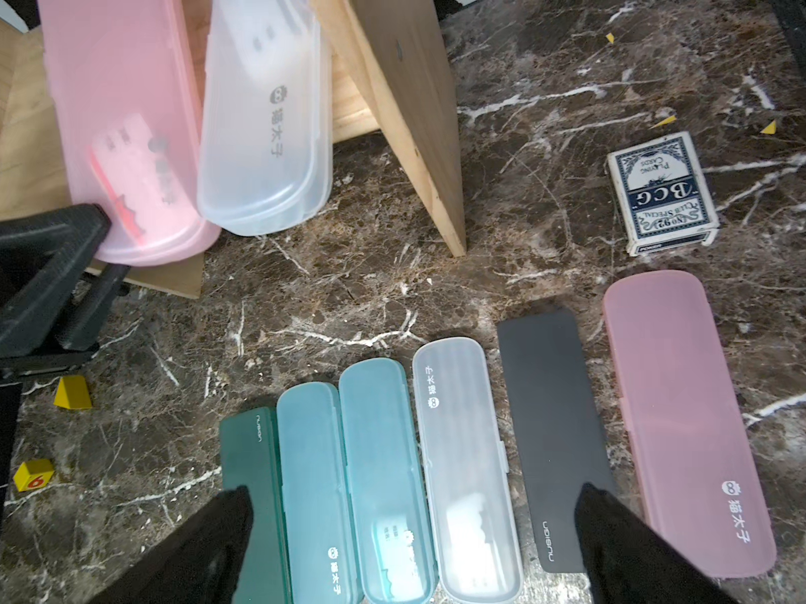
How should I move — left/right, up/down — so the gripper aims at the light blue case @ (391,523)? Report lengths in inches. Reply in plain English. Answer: Before approaching the light blue case @ (391,523), the arm must first move 0.7 inches to the left and 9.3 inches down.
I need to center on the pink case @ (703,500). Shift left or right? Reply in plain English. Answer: To line up with the pink case @ (703,500), the gripper must shift right.
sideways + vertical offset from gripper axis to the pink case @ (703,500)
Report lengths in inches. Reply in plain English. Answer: In the gripper's own frame, pointing the fingers straight at the pink case @ (703,500) calls for a shift of 8.8 inches to the right and 5.8 inches down.
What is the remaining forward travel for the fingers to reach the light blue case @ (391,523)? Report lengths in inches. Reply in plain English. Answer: The forward distance from the fingertips along the tool axis to the light blue case @ (391,523) is 5.8 inches.
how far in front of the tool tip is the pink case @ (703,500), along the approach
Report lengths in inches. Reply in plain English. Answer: Along where the gripper points, the separation between its tips and the pink case @ (703,500) is 4.3 inches.
